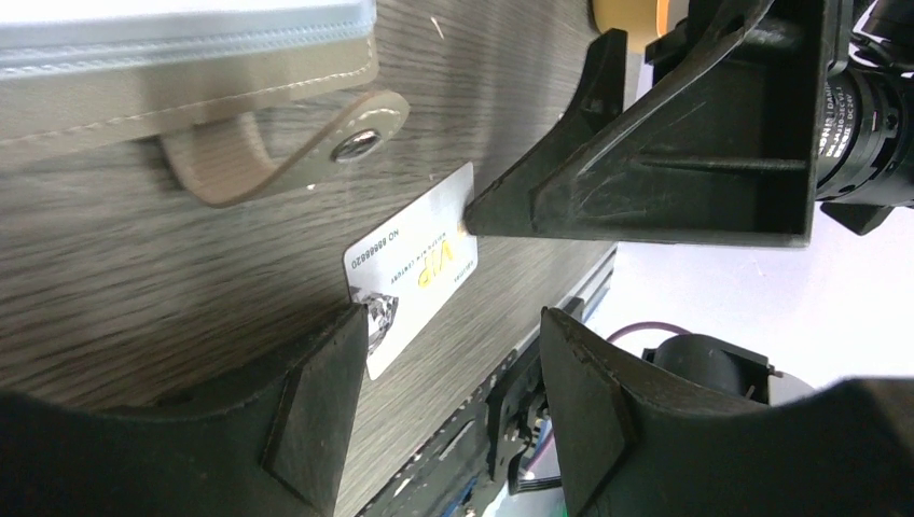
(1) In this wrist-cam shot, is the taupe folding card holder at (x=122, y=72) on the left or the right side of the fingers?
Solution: Left
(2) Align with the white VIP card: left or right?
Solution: Left
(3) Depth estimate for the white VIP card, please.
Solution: 17.5 centimeters
